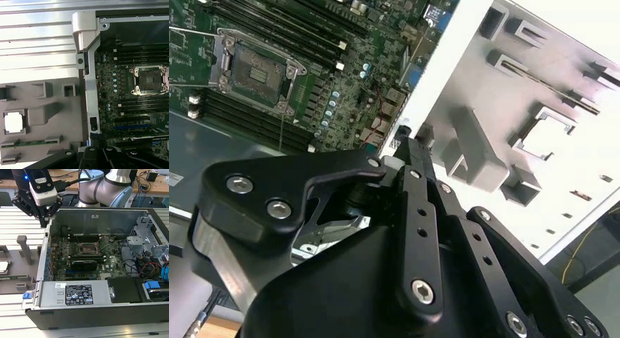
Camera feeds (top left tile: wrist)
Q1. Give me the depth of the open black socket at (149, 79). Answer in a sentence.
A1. The depth of the open black socket at (149, 79) is 35.0 cm.

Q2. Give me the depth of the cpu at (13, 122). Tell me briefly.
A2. The depth of the cpu at (13, 122) is 35.0 cm.

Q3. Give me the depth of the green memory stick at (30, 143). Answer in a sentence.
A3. The depth of the green memory stick at (30, 143) is 35.1 cm.

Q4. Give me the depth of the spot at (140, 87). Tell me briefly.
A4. The depth of the spot at (140, 87) is 34.9 cm.

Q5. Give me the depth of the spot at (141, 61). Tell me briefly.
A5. The depth of the spot at (141, 61) is 35.4 cm.

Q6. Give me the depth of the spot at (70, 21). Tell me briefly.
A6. The depth of the spot at (70, 21) is 38.2 cm.

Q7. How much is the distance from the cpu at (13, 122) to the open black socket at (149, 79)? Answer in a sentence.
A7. The distance separating the cpu at (13, 122) and the open black socket at (149, 79) is roughly 35.9 cm.

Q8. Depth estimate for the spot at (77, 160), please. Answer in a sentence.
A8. Looking through the camera, the spot at (77, 160) is about 10.6 cm away.

